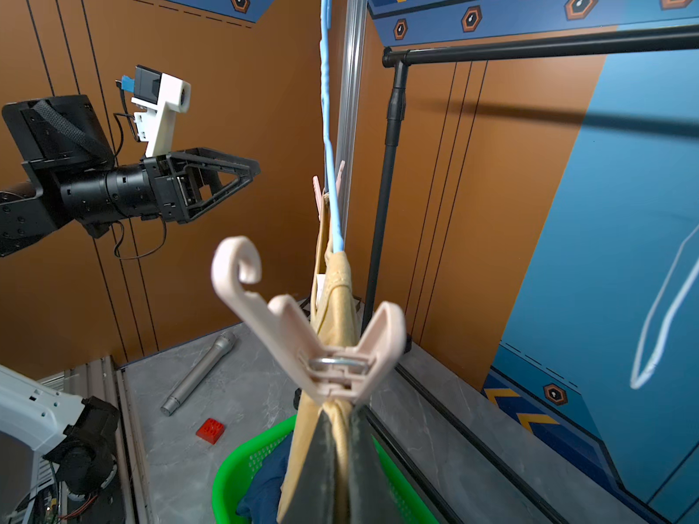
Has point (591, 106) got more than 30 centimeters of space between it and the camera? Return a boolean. true
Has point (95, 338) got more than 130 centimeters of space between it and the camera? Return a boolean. false
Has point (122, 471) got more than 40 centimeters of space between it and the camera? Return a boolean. true
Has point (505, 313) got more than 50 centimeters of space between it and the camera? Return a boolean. true
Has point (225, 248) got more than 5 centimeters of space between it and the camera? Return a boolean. true
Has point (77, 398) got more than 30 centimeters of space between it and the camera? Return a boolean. true
